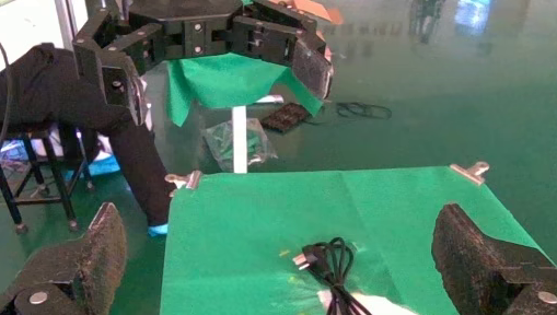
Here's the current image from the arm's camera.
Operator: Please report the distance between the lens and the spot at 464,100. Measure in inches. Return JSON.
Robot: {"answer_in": 110.2}
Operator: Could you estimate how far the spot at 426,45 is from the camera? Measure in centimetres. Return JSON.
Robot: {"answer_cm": 355.0}
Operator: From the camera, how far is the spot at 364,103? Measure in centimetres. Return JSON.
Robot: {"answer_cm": 275.1}
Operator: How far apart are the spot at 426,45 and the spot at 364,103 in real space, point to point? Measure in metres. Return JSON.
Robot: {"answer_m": 1.101}
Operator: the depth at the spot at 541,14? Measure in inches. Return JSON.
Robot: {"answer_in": 163.9}
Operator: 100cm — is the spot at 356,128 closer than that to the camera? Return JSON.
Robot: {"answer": false}
